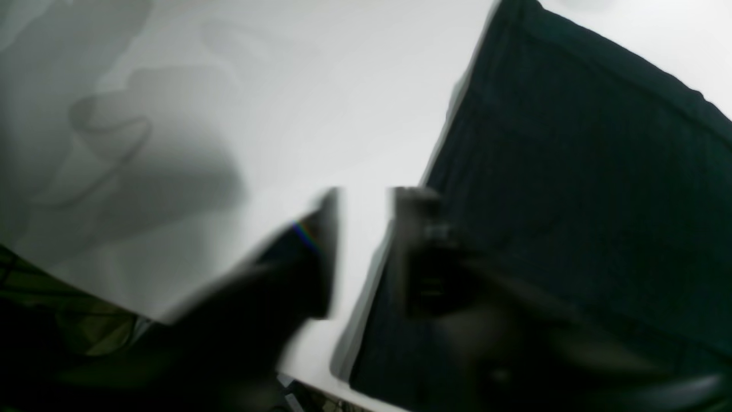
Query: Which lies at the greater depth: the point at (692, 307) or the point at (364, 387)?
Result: The point at (692, 307)
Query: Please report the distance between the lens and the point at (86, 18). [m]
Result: 0.223 meters
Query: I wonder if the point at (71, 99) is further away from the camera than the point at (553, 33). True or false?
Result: False
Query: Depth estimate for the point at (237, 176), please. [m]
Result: 0.217 meters
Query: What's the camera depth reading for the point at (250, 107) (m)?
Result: 0.232 meters
